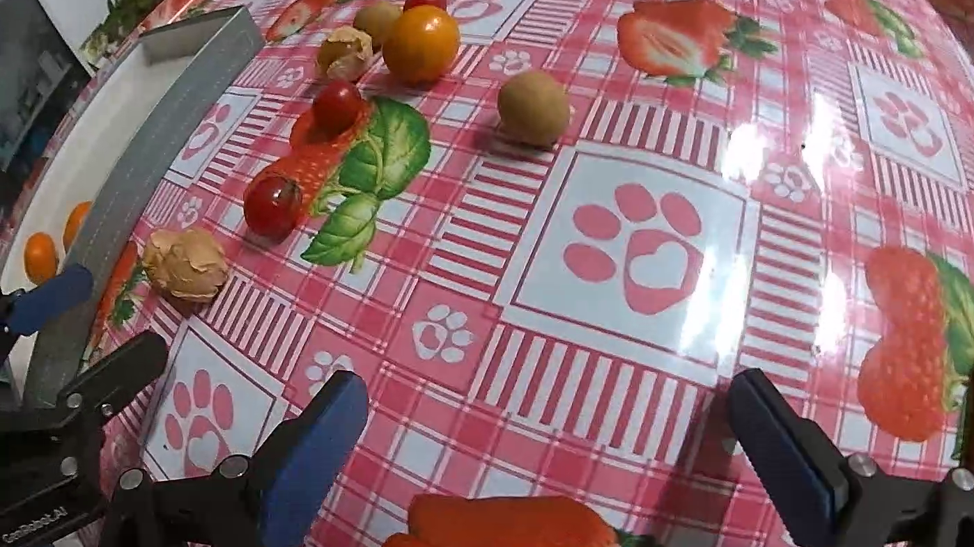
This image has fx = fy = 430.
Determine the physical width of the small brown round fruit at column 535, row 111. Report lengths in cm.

about 2.5 centimeters

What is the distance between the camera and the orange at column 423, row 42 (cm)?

about 15.8 centimeters

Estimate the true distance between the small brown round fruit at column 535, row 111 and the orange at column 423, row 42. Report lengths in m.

about 0.064 meters

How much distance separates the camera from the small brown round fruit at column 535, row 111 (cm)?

about 14.1 centimeters

